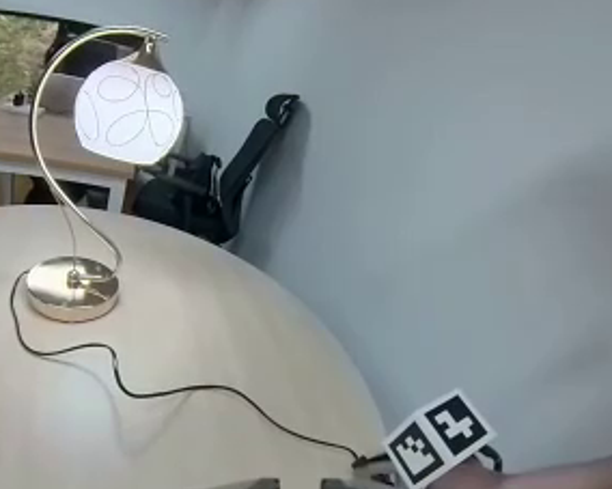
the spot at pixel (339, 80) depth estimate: 1427 millimetres
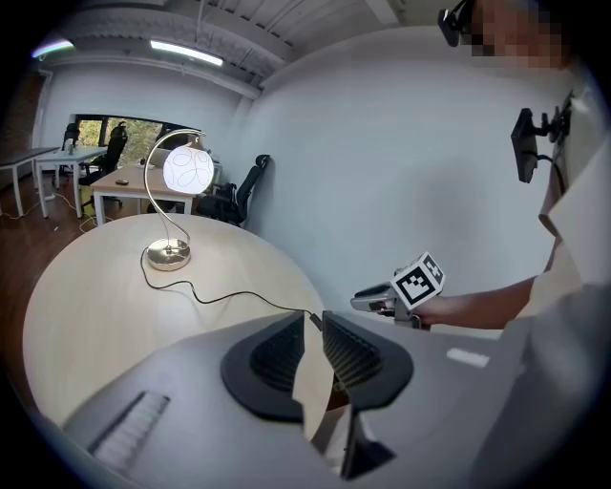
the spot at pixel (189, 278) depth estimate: 360 millimetres
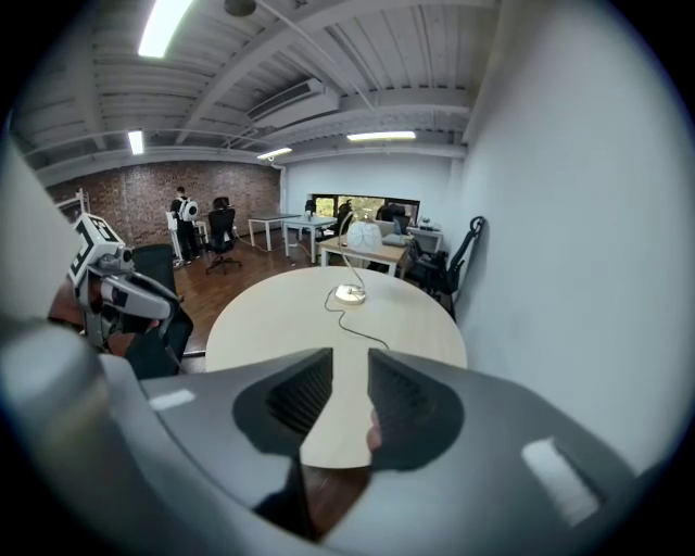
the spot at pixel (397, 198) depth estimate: 3725 millimetres
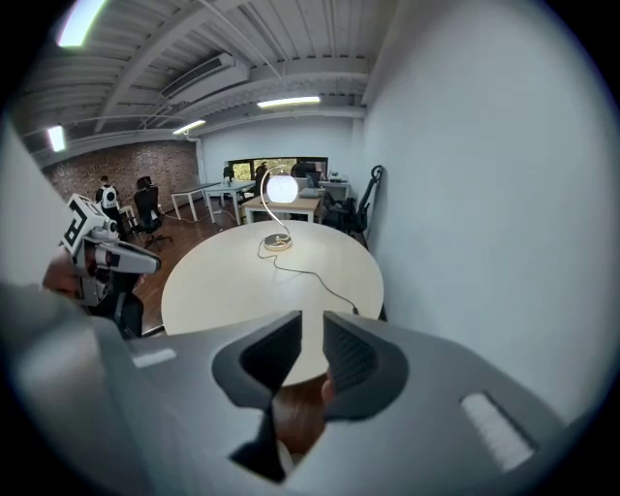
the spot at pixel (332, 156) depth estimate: 3521 millimetres
